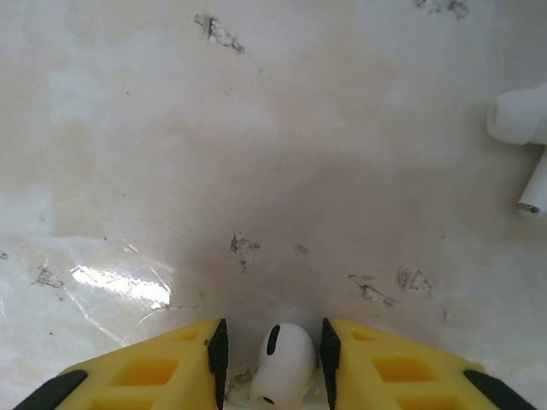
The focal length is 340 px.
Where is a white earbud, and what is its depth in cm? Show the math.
Position in the image: (284, 363)
Opposite edges: (258, 362), (313, 377)
Size in pixels = sqrt((313 - 258)^2 + (377 - 362)^2) = 57 px
True size ≈ 1.4 cm
Distance from the camera = focal length * true size / size in pixels = 340 * 1.4 / 57 = 8.4 cm
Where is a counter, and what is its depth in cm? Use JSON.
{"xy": [257, 128], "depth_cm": 8.6}
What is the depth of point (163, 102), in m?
0.086
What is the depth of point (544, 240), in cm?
8.7
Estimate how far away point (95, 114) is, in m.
0.087
